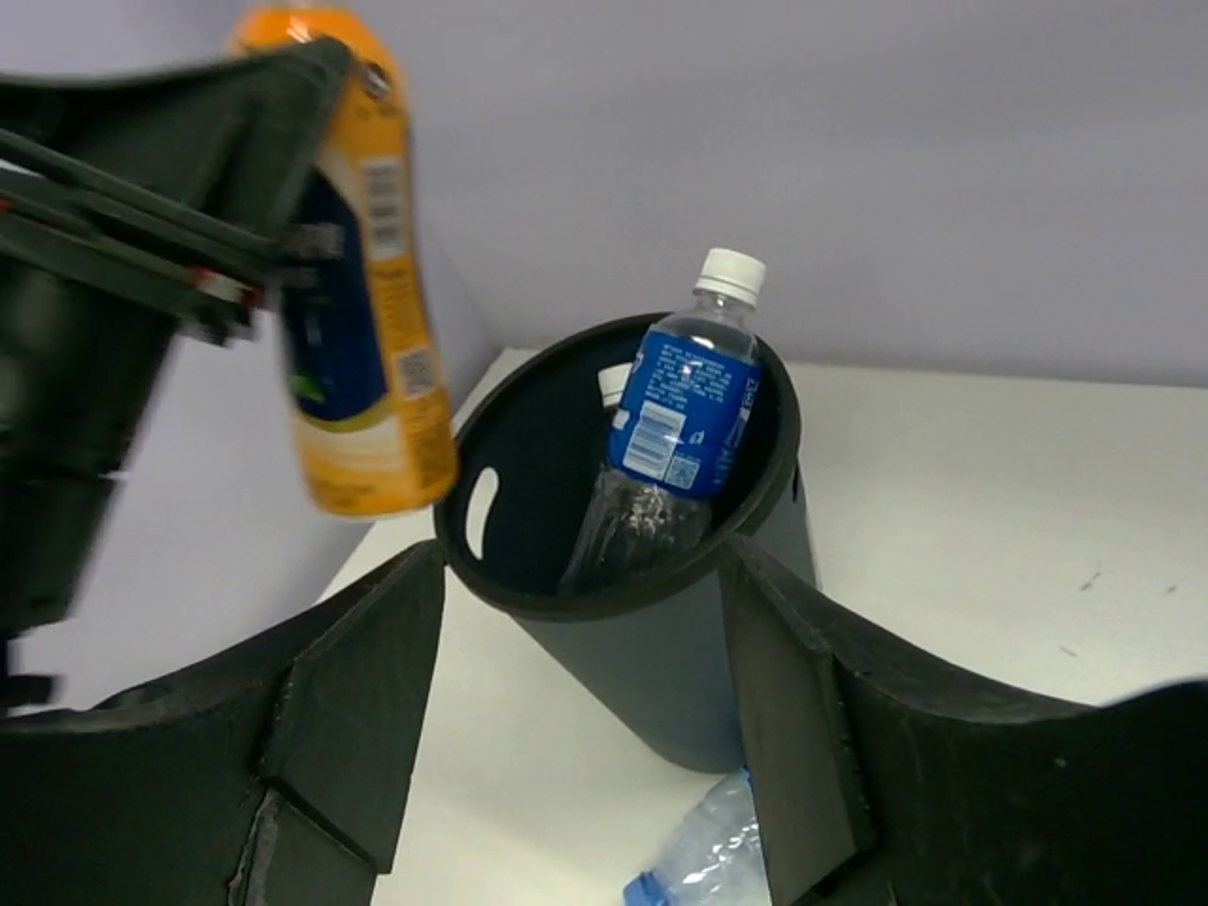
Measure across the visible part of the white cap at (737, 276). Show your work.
Physical size ≈ 2.9 cm
Edge pixels: (704, 265), (762, 284)
Size in the image = √((762 − 704)² + (284 − 265)²) = 61 px
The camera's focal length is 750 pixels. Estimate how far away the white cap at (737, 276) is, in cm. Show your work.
Distance = focal length × physical size ÷ size in the image = 750 × 2.9 ÷ 61 = 35.7 cm
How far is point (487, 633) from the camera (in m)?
0.65
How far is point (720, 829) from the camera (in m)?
0.45
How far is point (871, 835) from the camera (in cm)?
6.6
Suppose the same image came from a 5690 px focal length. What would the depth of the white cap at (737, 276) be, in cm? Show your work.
Distance = focal length × physical size ÷ size in the image = 5690 × 2.9 ÷ 61 = 270.5 cm
